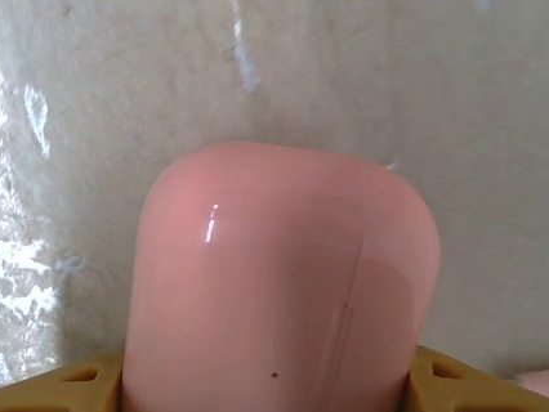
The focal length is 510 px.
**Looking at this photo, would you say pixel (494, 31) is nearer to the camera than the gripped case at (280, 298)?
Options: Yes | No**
No

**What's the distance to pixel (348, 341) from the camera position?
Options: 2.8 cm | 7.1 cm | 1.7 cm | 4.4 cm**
7.1 cm

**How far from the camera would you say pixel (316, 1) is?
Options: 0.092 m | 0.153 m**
0.092 m

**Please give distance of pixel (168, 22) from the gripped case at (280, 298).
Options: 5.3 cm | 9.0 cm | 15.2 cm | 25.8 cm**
5.3 cm

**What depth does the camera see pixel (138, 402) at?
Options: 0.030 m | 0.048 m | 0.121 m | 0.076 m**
0.076 m

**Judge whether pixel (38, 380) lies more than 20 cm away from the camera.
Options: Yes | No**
No

